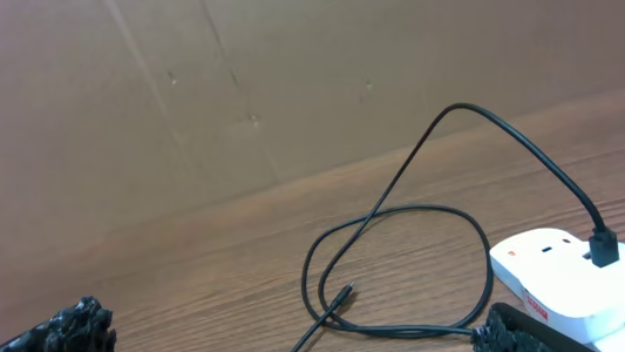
I need the actual distance from the surface at (x=554, y=256) to the surface at (x=448, y=229), not the on-screen one. (Unit: inches)
5.6 inches
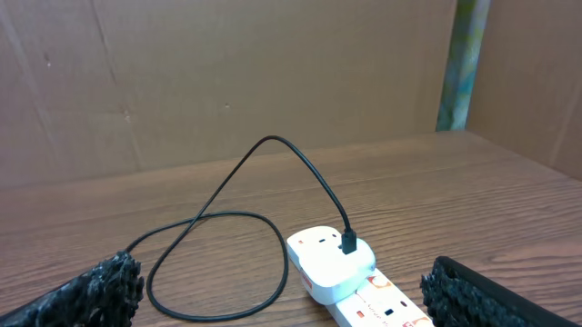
I need the actual distance from the surface at (x=134, y=94) to the surface at (x=243, y=126), not the on-screen one. (Unit: inches)
8.4 inches
